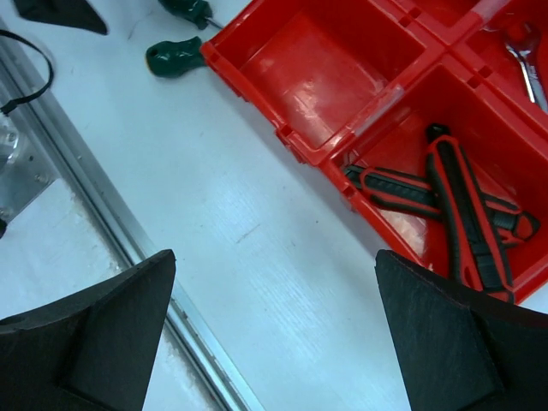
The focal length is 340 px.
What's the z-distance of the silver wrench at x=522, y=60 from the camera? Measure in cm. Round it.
Its depth is about 29 centimetres.
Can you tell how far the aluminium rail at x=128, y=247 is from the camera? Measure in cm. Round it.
About 35 centimetres from the camera.
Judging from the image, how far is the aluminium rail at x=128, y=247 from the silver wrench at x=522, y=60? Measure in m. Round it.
0.41 metres
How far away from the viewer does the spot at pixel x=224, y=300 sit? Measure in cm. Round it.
About 33 centimetres from the camera.
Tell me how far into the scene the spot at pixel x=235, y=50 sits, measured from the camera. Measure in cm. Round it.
Approximately 32 centimetres.
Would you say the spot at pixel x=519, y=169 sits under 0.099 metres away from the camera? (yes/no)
No.
